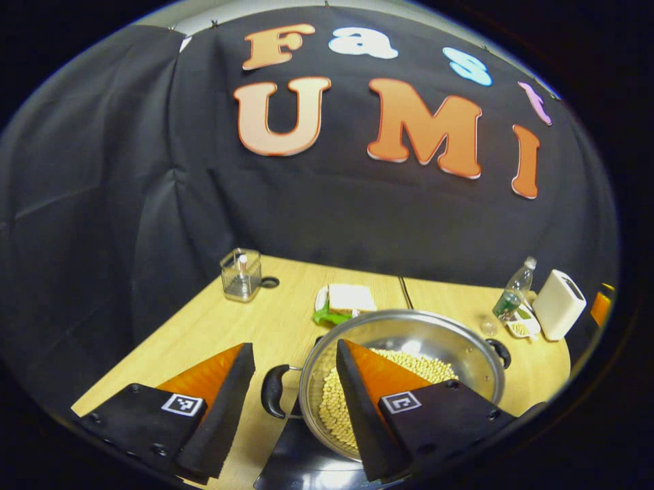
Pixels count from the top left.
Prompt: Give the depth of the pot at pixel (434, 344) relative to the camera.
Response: 0.330 m

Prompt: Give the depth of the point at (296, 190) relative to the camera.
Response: 0.618 m

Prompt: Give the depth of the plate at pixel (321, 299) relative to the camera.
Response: 0.511 m

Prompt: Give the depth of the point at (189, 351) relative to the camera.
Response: 0.304 m

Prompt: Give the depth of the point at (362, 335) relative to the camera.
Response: 0.320 m

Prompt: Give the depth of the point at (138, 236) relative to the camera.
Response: 0.484 m

